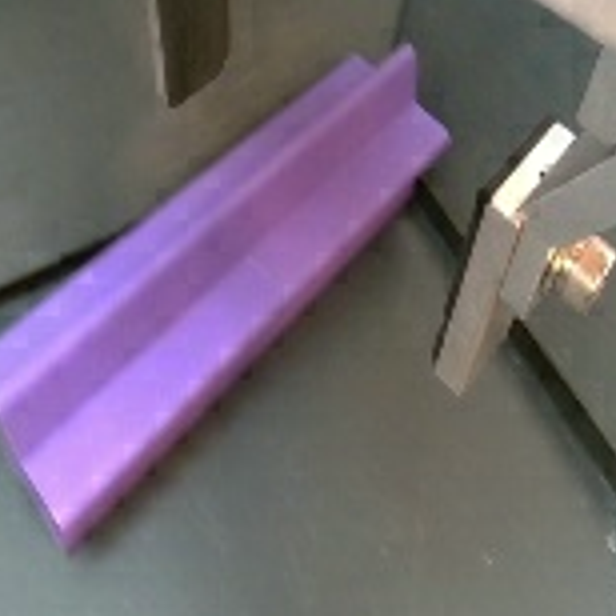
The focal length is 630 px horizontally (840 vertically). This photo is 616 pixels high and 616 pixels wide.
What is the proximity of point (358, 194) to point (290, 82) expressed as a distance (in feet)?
0.159

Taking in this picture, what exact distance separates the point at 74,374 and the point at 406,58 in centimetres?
12.7

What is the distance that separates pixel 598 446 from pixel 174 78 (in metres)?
0.148

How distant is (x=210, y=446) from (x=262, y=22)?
0.357 ft

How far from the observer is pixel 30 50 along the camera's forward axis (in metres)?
0.179

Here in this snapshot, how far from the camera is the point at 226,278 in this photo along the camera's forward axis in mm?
171

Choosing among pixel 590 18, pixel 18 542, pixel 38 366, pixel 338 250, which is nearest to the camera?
pixel 590 18

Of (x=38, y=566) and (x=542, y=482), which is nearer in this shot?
(x=38, y=566)

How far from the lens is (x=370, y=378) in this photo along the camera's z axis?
195mm

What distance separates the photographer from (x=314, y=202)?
18.8cm

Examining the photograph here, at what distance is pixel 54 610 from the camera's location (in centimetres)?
15.1

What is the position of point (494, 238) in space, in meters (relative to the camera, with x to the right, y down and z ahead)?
(0.032, -0.009, 0.111)

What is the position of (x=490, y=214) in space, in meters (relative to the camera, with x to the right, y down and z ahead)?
(0.031, -0.012, 0.109)

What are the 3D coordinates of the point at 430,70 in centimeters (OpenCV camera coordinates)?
(4.4, -6.5, 23.1)

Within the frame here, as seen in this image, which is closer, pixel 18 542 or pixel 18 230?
pixel 18 542

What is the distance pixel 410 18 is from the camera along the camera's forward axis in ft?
0.783

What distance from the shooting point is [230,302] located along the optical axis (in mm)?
168

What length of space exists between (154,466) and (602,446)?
0.437ft

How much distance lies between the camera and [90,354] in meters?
0.145

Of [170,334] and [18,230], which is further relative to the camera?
[18,230]

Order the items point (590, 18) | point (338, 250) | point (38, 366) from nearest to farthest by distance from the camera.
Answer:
point (590, 18), point (38, 366), point (338, 250)

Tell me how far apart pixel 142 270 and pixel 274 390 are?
5.3 centimetres

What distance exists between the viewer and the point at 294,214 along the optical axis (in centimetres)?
18.5
